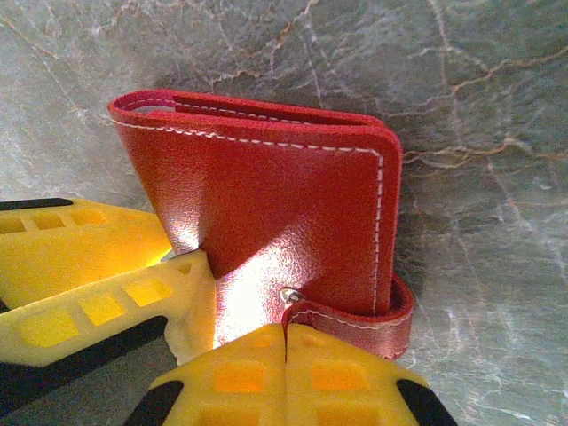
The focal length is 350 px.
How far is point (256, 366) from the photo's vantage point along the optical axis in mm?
71

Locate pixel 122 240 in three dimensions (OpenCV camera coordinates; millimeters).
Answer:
(-60, 11, 125)

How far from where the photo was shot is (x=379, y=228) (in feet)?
0.240

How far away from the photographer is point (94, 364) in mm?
70

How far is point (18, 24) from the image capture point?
112 millimetres

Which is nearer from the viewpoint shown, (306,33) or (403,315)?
(306,33)

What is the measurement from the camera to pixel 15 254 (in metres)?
0.103

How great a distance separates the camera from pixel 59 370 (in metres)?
0.067

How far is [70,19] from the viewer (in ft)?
0.323

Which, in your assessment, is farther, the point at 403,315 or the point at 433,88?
the point at 403,315

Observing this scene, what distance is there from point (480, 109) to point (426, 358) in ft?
0.272

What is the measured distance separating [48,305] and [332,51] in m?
0.084

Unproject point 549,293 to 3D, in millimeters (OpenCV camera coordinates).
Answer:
(58, 18, 76)

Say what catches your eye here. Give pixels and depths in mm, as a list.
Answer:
- card holder (267, 204): 82 mm

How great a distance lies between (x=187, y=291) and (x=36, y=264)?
53 millimetres

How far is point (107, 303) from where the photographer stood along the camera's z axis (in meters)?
0.086

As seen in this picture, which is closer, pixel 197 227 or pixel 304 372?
pixel 304 372

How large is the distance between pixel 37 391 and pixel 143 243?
0.072m
